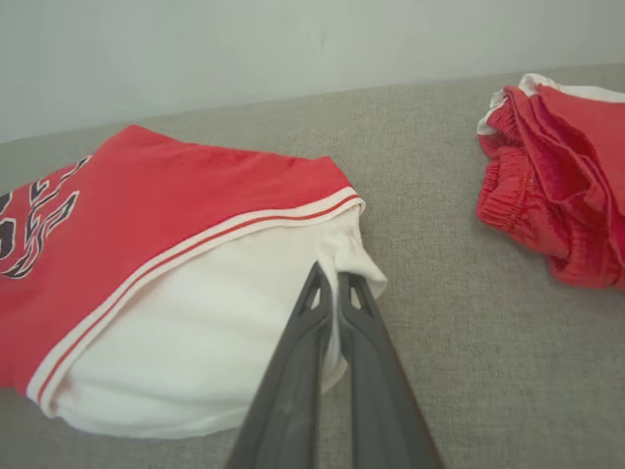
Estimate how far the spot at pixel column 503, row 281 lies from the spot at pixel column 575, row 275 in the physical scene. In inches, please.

1.2 in

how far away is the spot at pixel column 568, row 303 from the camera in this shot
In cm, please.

13.8 cm

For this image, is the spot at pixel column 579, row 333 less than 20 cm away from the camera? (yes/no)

Yes

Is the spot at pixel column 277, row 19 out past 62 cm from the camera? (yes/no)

No

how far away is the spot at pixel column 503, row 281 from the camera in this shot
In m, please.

0.152 m

